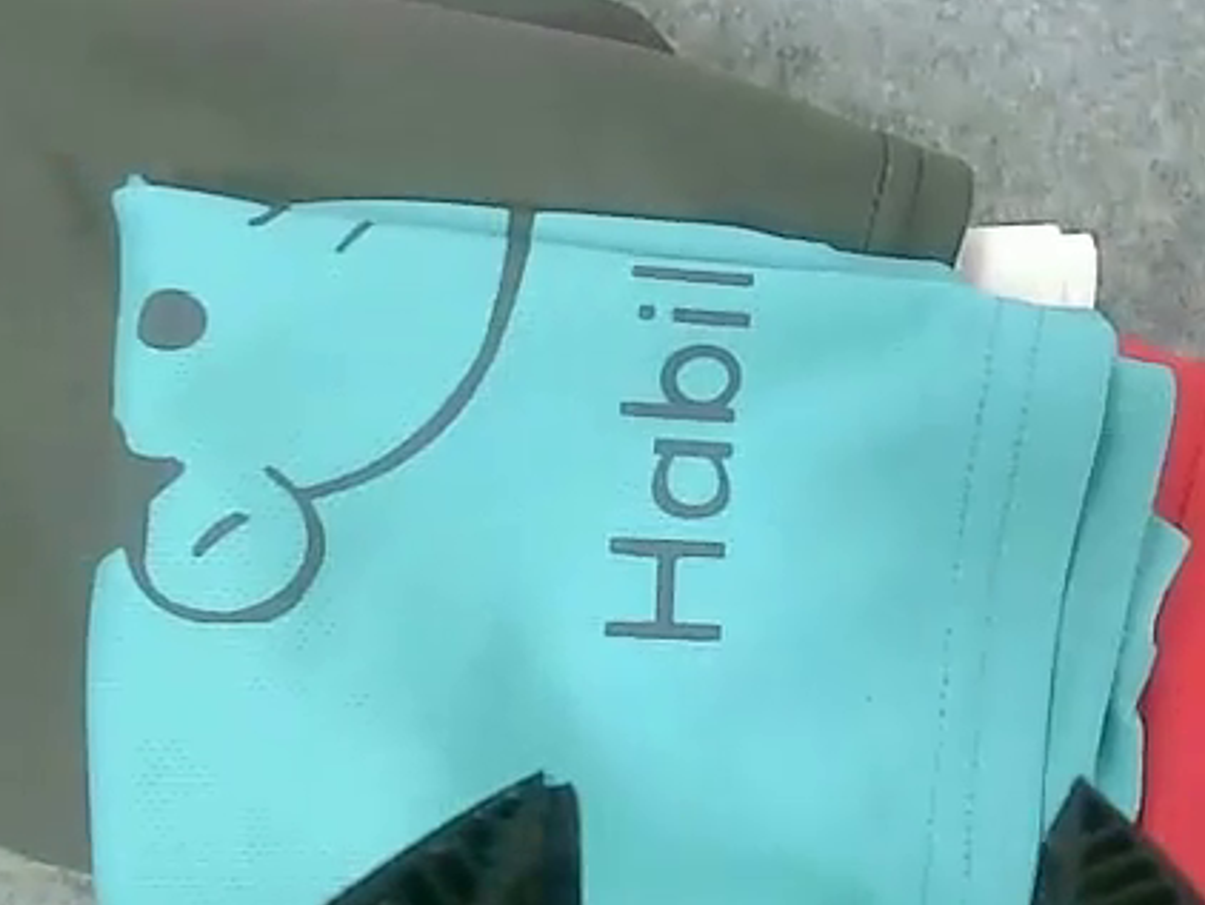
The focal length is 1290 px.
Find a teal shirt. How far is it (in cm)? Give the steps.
Pixel: (695, 523)
Opposite edges: (89, 646), (1107, 744)
Span in pixels = √((1107 - 89)² + (744 - 646)²) = 1023 px
Real span ≈ 16.4 cm
Depth = focal length × real span / span in pixels = 1290 × 16.4 / 1023 = 20.7 cm
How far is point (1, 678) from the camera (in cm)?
22.0
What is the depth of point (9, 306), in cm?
22.7
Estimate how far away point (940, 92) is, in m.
0.261
